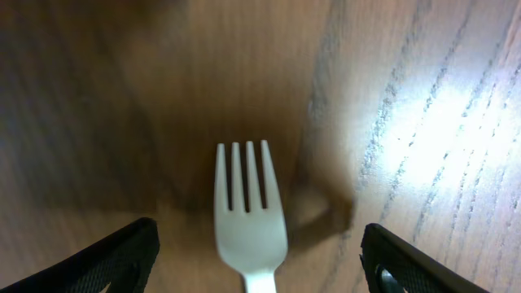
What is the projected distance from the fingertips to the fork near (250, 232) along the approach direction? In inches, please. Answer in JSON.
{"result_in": 0.2}
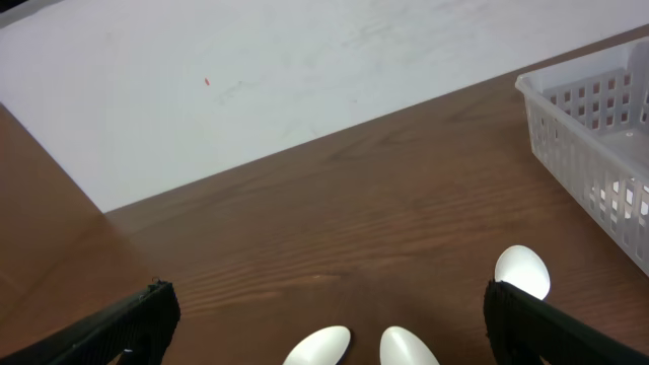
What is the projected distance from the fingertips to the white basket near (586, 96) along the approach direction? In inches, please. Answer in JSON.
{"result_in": 10.6}
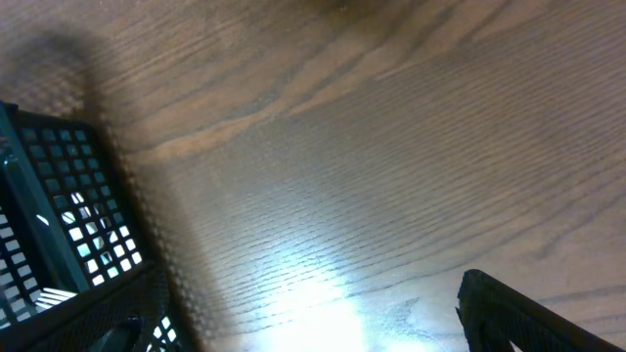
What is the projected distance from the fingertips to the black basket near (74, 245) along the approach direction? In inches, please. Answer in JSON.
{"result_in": 3.7}
